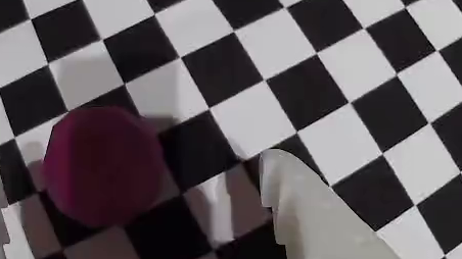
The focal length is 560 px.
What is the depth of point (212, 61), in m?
0.18
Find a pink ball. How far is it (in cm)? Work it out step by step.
Location: (103, 162)
Endpoints: (43, 167), (163, 167)
Size in the image = 163 - 43 = 120 px
Real size ≈ 3.3 cm
Distance from the camera = focal length * real size / size in the image = 560 * 3.3 / 120 = 15.4 cm
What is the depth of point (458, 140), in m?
0.17
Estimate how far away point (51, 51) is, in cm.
18.8
